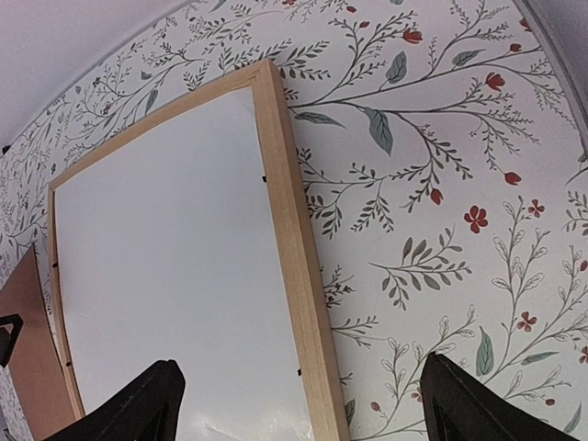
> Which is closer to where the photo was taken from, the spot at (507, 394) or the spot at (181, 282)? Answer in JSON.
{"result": "spot at (507, 394)"}
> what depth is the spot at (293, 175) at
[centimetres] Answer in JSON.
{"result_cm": 20.9}
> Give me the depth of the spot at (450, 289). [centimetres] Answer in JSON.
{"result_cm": 18.3}
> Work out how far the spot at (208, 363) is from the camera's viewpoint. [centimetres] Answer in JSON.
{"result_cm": 22.2}
